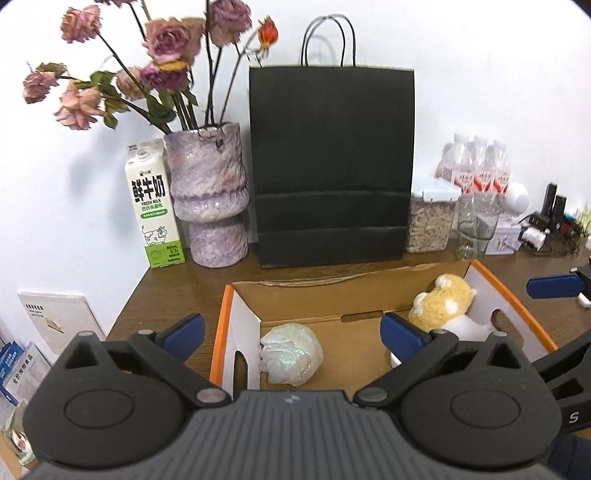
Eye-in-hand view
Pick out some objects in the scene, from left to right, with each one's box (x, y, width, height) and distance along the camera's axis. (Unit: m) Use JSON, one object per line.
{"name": "dried pink rose", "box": [115, 66, 29, 34], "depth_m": 0.325}
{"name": "green white milk carton", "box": [125, 139, 60, 129], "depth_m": 0.408}
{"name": "dried pink rose", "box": [140, 62, 49, 31], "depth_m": 0.246}
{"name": "dried pink rose", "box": [142, 17, 62, 48], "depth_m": 0.221}
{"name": "purple ceramic vase", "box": [164, 123, 85, 145], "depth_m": 0.400}
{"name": "open cardboard box", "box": [210, 261, 347, 137], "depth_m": 0.352}
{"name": "dried pink rose", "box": [210, 0, 42, 47], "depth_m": 0.238}
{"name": "black paper bag", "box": [250, 65, 164, 202], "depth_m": 0.395}
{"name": "white plastic bag bundle", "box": [260, 323, 63, 63], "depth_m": 0.239}
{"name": "clear plastic food jar", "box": [406, 176, 55, 77], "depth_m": 0.439}
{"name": "yellow plush toy", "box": [409, 274, 66, 58], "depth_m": 0.284}
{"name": "clear plastic water bottle", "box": [442, 134, 32, 61], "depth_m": 0.471}
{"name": "clear glass cup", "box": [456, 192, 45, 67], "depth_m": 0.457}
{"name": "clear plastic water bottle", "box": [471, 136, 24, 56], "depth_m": 0.479}
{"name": "clear plastic water bottle", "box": [492, 140, 19, 54], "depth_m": 0.480}

